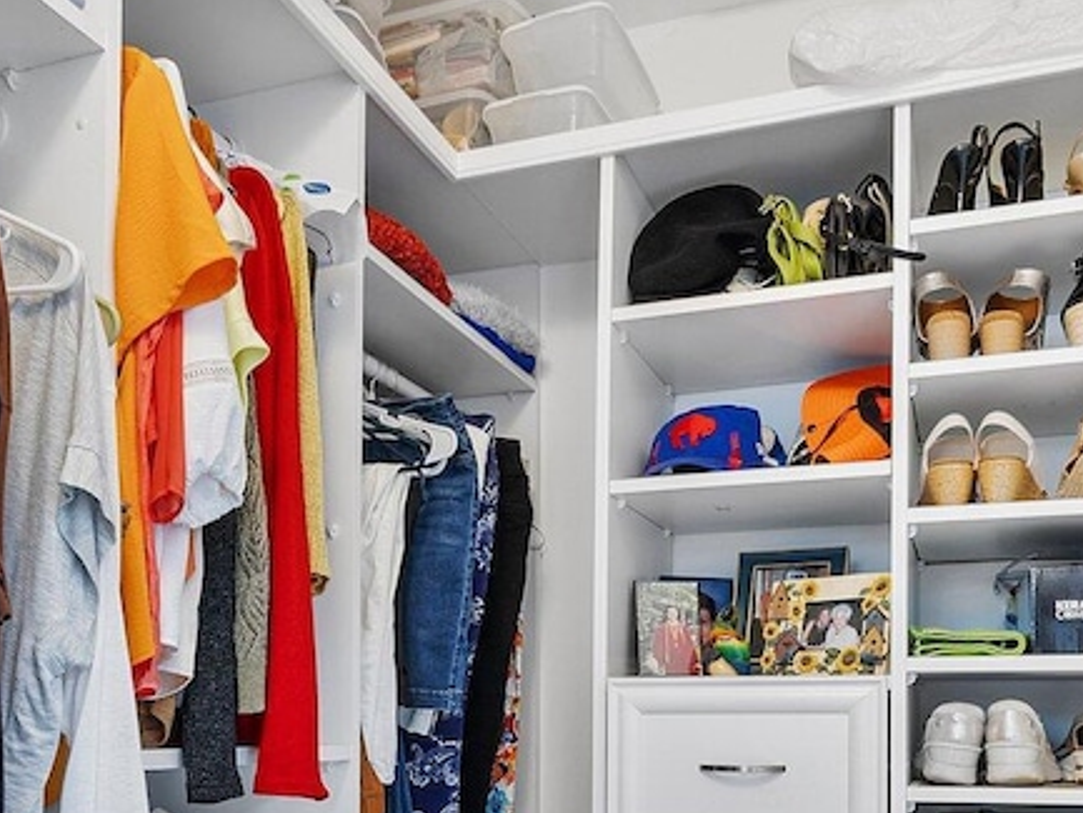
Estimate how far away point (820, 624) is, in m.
2.137
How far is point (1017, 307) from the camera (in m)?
1.990
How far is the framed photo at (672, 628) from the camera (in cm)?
217.0
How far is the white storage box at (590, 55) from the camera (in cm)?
228.3
